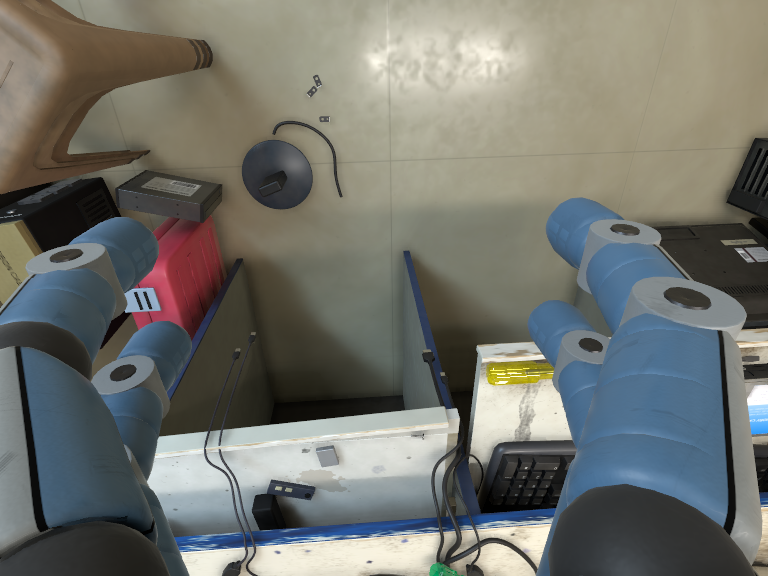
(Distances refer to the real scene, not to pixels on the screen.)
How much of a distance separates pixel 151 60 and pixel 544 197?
0.888m

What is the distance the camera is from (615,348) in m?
0.070

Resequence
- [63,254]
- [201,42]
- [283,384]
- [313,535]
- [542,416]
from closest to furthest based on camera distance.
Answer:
[63,254]
[313,535]
[542,416]
[201,42]
[283,384]

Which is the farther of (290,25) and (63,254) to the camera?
(290,25)

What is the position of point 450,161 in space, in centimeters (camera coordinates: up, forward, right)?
(30.6, 100.0, 16.1)

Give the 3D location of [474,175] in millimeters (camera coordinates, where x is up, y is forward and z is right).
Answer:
(278, 1022, 224)

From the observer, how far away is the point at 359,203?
1.039 metres

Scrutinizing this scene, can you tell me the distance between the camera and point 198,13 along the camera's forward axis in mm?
821

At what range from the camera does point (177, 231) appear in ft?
2.968

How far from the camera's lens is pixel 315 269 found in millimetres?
1125

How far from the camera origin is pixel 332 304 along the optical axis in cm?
118.5

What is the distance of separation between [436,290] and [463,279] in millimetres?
82

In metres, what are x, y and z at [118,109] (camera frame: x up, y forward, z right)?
(0.387, 0.898, -0.576)

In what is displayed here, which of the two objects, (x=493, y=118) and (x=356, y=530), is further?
(x=493, y=118)

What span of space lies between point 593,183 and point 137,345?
114.3cm

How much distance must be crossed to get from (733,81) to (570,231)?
121.1 centimetres

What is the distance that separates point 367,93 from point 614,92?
1.851 feet

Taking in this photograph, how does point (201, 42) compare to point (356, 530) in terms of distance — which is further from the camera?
point (201, 42)

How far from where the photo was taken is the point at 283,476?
522mm

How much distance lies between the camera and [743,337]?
47.4 centimetres

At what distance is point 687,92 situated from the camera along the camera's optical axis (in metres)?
0.955

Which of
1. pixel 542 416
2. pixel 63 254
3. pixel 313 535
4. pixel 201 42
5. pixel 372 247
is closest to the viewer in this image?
pixel 63 254

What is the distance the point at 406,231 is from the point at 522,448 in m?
0.671
